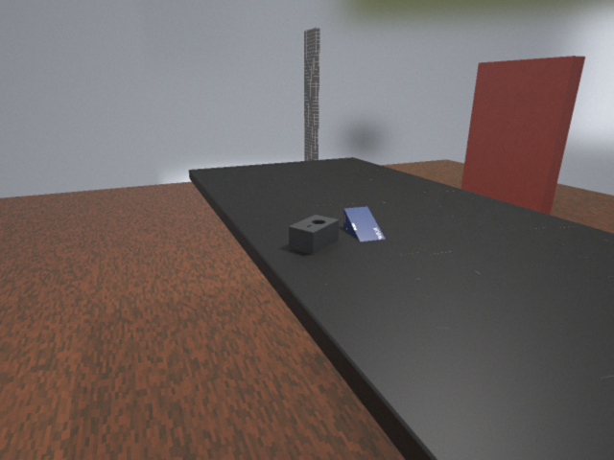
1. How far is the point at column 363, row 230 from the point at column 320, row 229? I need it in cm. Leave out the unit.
9.4
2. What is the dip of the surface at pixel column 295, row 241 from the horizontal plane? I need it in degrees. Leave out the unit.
90
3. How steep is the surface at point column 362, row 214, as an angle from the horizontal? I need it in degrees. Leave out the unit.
25
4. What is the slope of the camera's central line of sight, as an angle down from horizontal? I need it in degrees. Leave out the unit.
20
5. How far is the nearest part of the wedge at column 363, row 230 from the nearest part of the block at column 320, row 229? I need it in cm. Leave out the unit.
3.0
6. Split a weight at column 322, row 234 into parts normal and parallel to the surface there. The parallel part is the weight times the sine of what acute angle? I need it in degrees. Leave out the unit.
89
